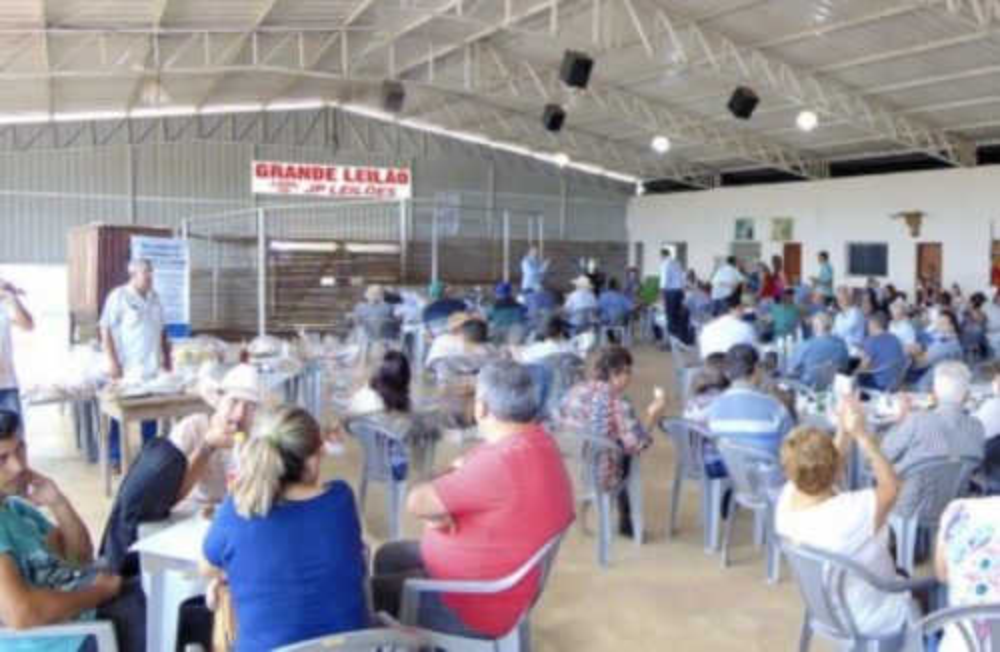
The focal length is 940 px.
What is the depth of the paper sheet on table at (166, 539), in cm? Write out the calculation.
Edge pixels: (130, 546), (200, 559)
Physical span ≈ 18.5 cm
Apparent span = √((200 - 130)² + (559 - 546)²) = 71 px
Depth = focal length × physical span / apparent span = 940 × 18.5 / 71 = 244.9 cm
